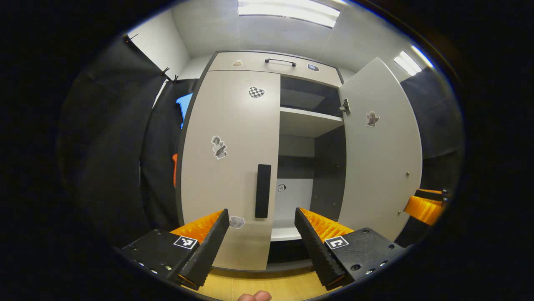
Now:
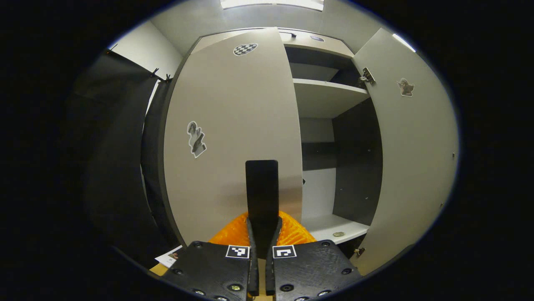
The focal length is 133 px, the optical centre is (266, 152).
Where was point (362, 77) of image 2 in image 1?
[341, 107]
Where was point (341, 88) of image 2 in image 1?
[319, 117]
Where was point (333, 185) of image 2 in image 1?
[310, 193]
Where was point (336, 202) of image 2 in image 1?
[311, 207]
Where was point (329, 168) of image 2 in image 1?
[308, 178]
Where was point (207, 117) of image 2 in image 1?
[226, 134]
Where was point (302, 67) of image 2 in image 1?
[295, 94]
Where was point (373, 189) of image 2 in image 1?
[339, 195]
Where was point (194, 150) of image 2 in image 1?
[217, 154]
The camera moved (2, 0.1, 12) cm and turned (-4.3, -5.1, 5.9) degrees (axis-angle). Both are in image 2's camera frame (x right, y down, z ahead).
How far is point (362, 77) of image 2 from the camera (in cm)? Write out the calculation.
In image 1: (341, 107)
Lens distortion: too large to triangulate
Estimated depth ≈ 22.4 cm
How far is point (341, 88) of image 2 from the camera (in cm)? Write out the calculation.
In image 1: (319, 117)
Lens distortion: too large to triangulate
Estimated depth ≈ 22.6 cm
